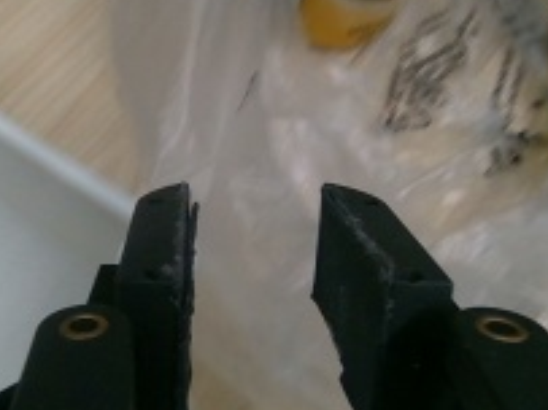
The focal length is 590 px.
**Question:** What's the distance to the plastic bag at (498, 144) from the camera position? Reply in plain English.
**Answer:** I'd say 9.9 inches.

**Question:** Compare the depth of the spot at (465, 352) and the spot at (33, 44). Which is farther? Reply in plain English.
**Answer:** It would be the spot at (33, 44).

**Question:** What distance separates the plastic bag at (498, 144) from the spot at (465, 352)? Reply in plain English.
**Answer:** Approximately 7.8 inches.

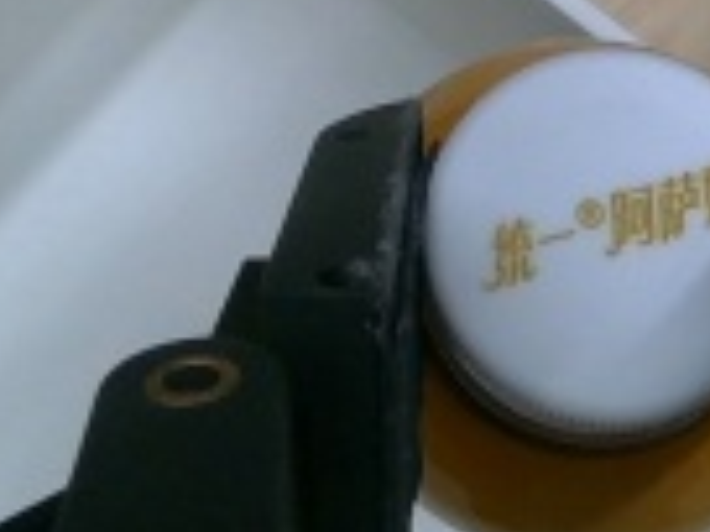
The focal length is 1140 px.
**Question:** What's the distance to the white printed cap at (597, 247) from the camera position? Reply in plain English.
**Answer:** I'd say 3.5 inches.

**Question:** Compare the depth of the spot at (415, 174) and the spot at (75, 425). Which is farther? Reply in plain English.
**Answer:** It would be the spot at (75, 425).

**Question:** What distance separates the spot at (305, 357) from the white printed cap at (597, 247)? Reply in plain English.
**Answer:** Approximately 1.1 inches.

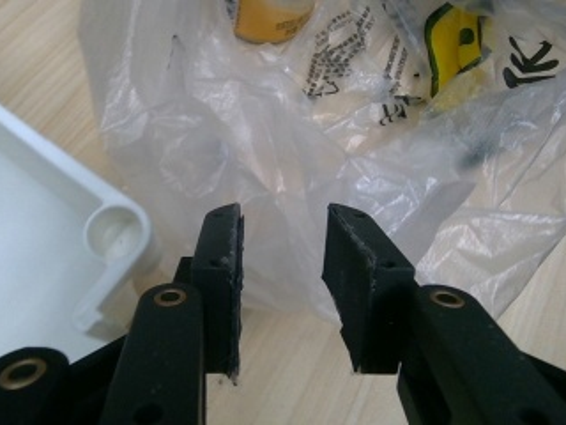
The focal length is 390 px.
**Question:** What's the distance to the bag at (275, 133) from the camera position? Reply in plain English.
**Answer:** I'd say 8.2 inches.

**Question:** Compare the depth of the spot at (497, 50) and the spot at (23, 245). Which is farther? Reply in plain English.
**Answer:** It would be the spot at (497, 50).

**Question:** What distance separates the spot at (497, 50) from the bag at (275, 133)? Reply in plain English.
**Answer:** Approximately 5.0 inches.

